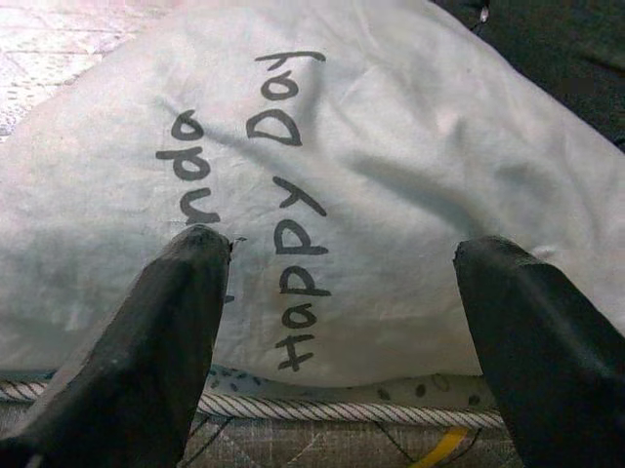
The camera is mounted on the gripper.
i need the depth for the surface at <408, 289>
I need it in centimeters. Around 17.1 cm
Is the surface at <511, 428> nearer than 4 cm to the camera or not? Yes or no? No
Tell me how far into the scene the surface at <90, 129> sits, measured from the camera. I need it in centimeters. Around 17.6 cm
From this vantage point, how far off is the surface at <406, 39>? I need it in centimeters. Around 21.9 cm
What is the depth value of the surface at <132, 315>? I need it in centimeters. Around 6.3 cm
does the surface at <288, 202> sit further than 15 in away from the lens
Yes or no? No
